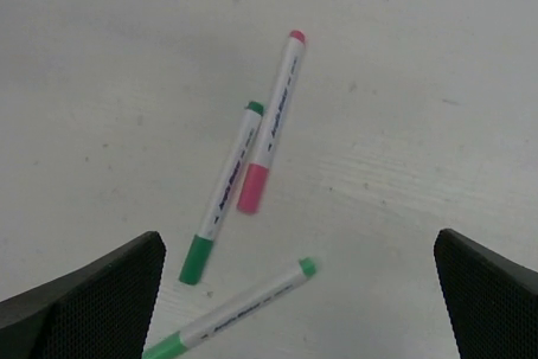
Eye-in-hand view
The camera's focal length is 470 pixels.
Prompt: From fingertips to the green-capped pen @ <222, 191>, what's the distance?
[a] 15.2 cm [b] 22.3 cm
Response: a

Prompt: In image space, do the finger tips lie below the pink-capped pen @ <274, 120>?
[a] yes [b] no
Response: a

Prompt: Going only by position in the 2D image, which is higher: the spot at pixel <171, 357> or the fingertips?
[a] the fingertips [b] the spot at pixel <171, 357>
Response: a

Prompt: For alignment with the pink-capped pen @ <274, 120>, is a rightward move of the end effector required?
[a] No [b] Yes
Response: a

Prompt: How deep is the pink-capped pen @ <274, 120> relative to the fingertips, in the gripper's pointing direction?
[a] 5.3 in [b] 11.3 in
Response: a

